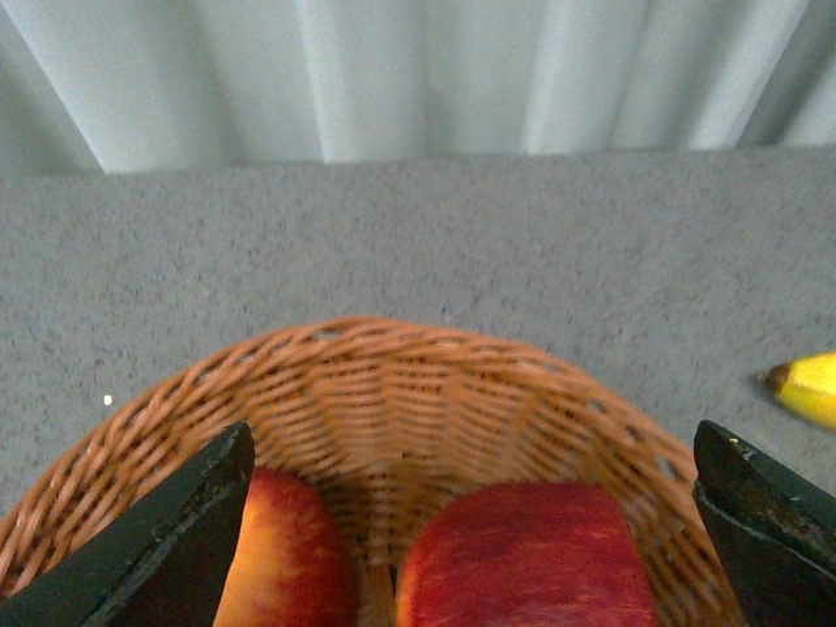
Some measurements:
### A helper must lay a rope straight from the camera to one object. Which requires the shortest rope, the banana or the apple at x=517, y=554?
The apple.

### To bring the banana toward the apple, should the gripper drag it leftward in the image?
Yes.

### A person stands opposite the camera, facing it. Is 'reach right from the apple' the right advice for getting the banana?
No.

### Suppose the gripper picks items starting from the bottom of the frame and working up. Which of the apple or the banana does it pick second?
The banana.

